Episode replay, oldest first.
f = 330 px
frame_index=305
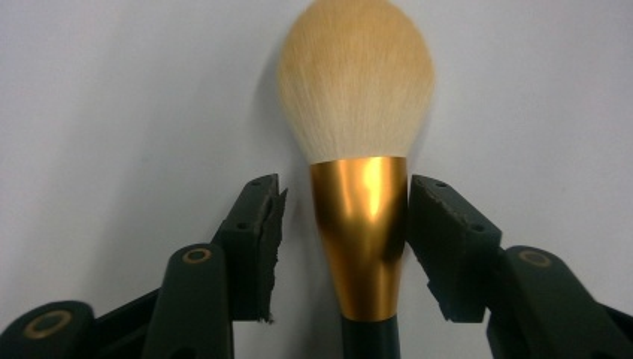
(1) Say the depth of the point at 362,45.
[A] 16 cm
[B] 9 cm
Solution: B
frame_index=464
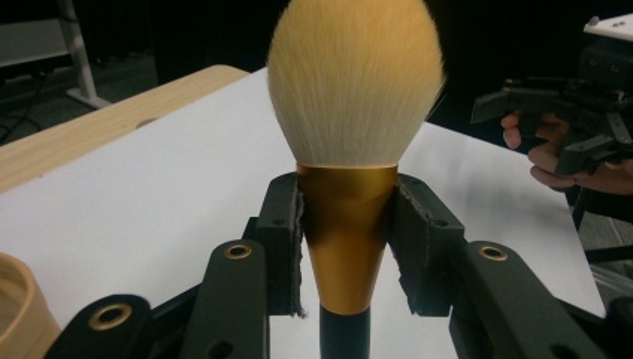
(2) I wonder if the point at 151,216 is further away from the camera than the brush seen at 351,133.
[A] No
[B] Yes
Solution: B
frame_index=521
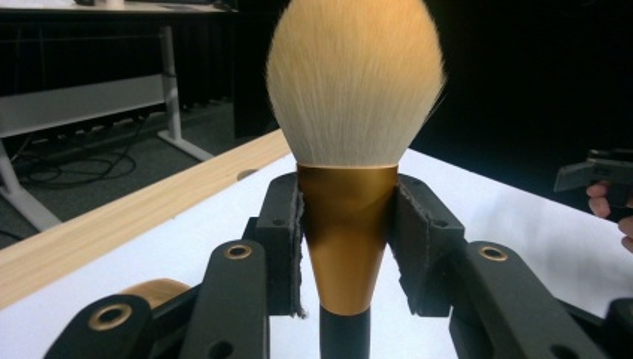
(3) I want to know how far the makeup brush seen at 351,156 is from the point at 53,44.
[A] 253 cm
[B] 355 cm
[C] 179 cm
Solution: C
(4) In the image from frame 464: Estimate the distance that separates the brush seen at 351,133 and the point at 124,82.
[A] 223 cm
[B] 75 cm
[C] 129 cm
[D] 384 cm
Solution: A
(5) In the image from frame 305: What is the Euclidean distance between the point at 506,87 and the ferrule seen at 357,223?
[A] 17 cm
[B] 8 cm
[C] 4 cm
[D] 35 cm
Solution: B
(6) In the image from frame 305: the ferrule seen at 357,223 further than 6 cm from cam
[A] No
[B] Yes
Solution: B
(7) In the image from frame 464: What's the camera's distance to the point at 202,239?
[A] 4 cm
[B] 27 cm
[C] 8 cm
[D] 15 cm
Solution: B
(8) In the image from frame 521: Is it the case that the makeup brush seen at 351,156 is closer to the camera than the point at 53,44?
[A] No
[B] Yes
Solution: B
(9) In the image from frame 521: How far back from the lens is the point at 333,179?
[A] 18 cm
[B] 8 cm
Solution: B
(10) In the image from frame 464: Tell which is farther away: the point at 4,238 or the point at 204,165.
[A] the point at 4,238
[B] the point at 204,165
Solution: B
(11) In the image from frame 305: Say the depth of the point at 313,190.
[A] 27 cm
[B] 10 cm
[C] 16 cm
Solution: B
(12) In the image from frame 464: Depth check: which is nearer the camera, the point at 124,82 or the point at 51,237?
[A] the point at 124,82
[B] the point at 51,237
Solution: B
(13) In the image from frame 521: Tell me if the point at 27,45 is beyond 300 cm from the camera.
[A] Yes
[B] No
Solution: B
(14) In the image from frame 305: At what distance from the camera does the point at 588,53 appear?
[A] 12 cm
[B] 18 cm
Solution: A
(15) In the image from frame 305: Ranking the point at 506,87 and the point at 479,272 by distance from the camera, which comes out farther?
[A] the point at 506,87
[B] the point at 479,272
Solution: A
